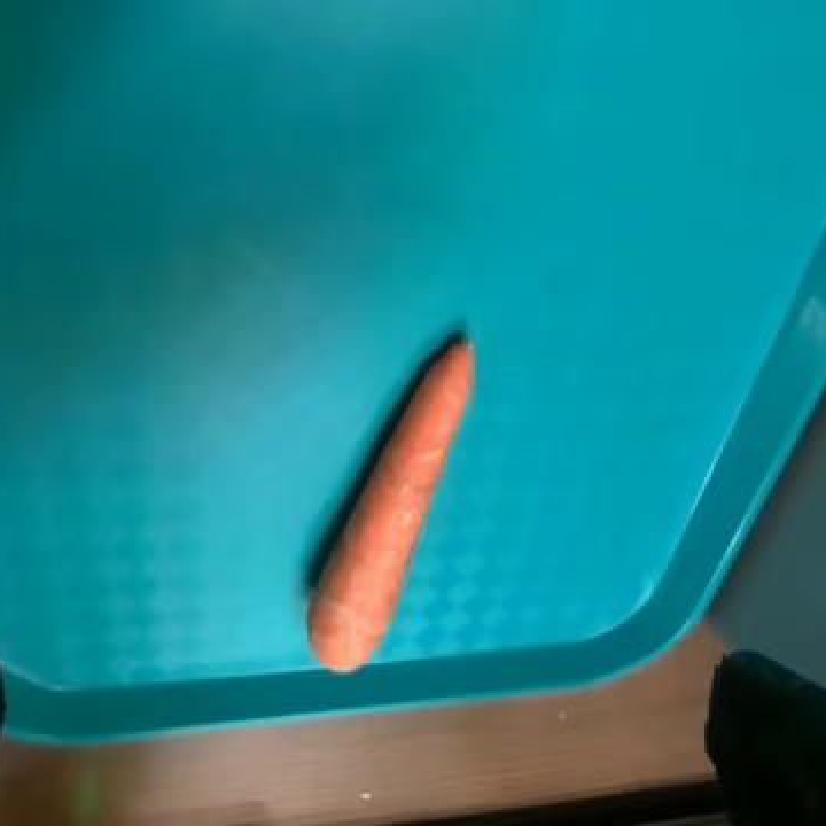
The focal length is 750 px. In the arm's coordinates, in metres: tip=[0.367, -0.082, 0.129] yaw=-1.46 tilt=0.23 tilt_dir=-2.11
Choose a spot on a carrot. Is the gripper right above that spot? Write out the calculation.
Carrot: at (359, 595)
Where the gripper would land: (267, 265)
Offset right in the image: about 0.022 m
Offset up in the image: about -0.110 m
Image right, in the arm's axes = (cos(yaw), sin(yaw)) = (cos(-1.46), sin(-1.46)) = (0.111, -0.994)
Image up, in the arm's axes = (-sin(yaw), cos(yaw)) = (0.994, 0.111)
Move = offset right * image right + offset up * image up = 0.022 * (0.111, -0.994) + (-0.110) * (0.994, 0.111) = (-0.107, -0.034) m
New position = tip + move = (0.367, -0.082) + (-0.107, -0.034) = (0.260, -0.116) m
Length of the move = sqrt((-0.107)^2 + (-0.034)^2) = 0.112 m
Lined up (within 0.02 m)? 0.112 >= 0.02, so no
